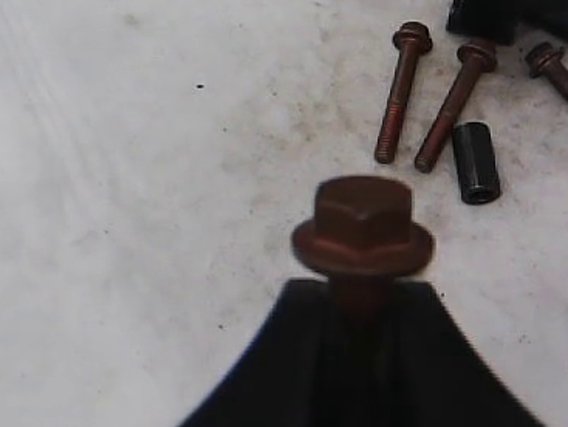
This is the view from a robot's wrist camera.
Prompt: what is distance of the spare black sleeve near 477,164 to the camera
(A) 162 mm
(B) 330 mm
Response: B

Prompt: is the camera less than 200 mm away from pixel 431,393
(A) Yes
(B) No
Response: A

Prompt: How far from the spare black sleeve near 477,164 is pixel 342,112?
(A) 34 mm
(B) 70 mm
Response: B

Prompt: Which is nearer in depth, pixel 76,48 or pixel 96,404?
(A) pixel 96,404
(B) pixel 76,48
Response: A

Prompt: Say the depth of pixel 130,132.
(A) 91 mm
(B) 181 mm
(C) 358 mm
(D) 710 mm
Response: C

